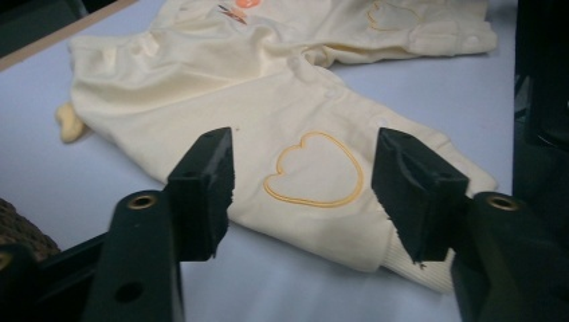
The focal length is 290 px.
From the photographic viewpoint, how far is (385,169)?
0.312ft

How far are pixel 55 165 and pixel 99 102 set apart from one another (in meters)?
0.061

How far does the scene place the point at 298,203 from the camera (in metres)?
0.174

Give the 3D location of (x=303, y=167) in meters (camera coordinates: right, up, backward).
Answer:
(0.013, -0.004, -0.195)

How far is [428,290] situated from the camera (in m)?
0.144

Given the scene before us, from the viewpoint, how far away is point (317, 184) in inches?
7.30

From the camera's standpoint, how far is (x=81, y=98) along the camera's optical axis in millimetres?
247

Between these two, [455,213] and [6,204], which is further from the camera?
[6,204]

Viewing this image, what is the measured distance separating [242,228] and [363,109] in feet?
0.402

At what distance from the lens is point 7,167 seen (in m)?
0.227

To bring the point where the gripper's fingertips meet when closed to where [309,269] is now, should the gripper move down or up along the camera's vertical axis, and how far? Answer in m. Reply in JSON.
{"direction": "down", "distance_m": 0.056}

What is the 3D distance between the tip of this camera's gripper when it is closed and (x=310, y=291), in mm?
74

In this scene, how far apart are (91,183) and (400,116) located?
230mm

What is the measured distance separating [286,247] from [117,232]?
114 millimetres

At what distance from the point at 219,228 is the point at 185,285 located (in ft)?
0.305

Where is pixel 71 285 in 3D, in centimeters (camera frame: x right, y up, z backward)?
(-4.6, -2.7, -6.2)

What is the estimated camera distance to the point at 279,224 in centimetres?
16.6

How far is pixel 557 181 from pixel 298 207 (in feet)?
0.917

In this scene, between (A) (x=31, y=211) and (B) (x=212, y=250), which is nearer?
(B) (x=212, y=250)

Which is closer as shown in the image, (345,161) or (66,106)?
(345,161)

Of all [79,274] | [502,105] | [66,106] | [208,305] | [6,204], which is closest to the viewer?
[79,274]

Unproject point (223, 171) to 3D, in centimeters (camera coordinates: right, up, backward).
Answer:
(-1.8, -0.3, -8.7)

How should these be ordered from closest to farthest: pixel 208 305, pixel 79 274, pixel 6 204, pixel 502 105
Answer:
pixel 79 274, pixel 208 305, pixel 6 204, pixel 502 105

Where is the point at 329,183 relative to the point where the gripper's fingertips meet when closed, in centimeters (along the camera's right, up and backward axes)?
(1.9, -1.2, -7.4)

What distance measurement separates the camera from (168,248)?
5.9 centimetres

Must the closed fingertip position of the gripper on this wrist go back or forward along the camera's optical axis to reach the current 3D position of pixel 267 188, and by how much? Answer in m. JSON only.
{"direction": "forward", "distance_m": 0.072}

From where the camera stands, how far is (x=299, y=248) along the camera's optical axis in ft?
0.537
